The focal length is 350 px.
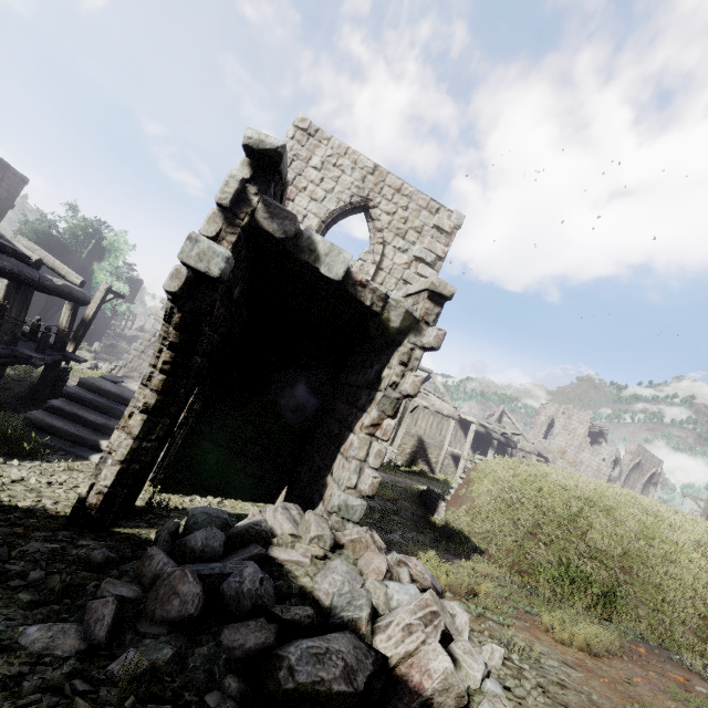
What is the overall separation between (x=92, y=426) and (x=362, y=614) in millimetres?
10066

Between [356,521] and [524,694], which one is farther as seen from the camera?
[356,521]

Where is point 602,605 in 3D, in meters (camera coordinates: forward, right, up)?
(6.66, 4.67, -4.73)

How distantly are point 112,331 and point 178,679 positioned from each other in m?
64.6

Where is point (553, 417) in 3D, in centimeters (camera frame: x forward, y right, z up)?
(3994, 2253, -718)

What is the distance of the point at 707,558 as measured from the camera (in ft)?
27.4

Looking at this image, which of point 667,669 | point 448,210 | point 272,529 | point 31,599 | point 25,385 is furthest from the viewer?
point 25,385

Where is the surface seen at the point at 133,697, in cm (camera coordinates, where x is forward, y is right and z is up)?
(215, -134, -208)

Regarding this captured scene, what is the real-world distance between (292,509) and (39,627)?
327 cm

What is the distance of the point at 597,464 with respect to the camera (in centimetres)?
3684

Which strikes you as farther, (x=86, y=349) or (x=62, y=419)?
(x=86, y=349)

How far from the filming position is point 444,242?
11430 mm

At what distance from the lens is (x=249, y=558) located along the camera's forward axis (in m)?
3.61

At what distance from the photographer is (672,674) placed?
463 cm

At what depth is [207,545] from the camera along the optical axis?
362 cm

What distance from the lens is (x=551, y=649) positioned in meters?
4.47

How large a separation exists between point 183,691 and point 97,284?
32.5m

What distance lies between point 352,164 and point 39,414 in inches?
436

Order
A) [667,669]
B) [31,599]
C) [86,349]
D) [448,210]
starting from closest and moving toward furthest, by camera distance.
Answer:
[31,599] → [667,669] → [448,210] → [86,349]

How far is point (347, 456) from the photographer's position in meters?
5.85

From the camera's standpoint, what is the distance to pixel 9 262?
30.9 ft

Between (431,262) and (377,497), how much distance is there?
974 cm

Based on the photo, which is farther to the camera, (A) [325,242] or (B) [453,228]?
(B) [453,228]
